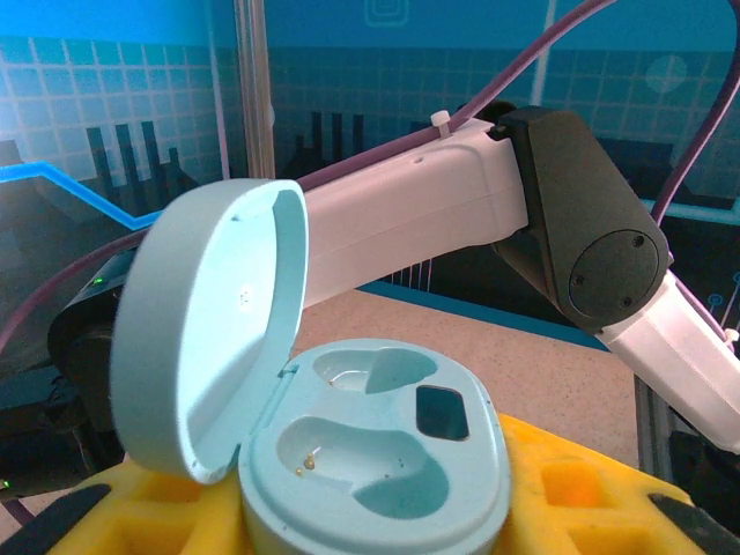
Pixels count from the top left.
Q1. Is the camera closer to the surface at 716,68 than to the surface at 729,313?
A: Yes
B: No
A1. A

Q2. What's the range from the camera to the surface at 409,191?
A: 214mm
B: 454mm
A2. A

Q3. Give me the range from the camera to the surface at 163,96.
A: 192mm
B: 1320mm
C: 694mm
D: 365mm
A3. C

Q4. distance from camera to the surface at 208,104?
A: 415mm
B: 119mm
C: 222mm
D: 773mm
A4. D

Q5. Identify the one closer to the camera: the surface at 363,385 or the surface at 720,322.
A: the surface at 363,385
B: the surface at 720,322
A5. A

